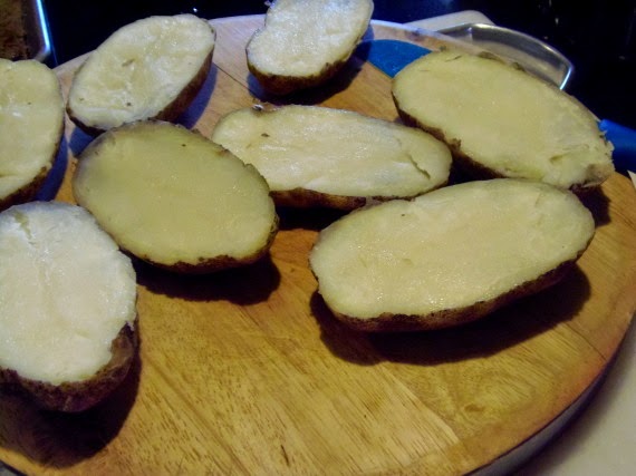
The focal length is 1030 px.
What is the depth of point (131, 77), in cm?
48.9
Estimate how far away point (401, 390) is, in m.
0.390
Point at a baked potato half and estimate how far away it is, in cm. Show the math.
Pixel: (449, 254)
Edge pixels: (319, 283), (591, 221)
Size in the image = √((591 - 319)² + (283 - 221)²) = 279 px
Actual size ≈ 11.0 cm
Distance = focal length × actual size / size in the image = 1030 × 11.0 / 279 = 40.6 cm
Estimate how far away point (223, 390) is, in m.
0.388
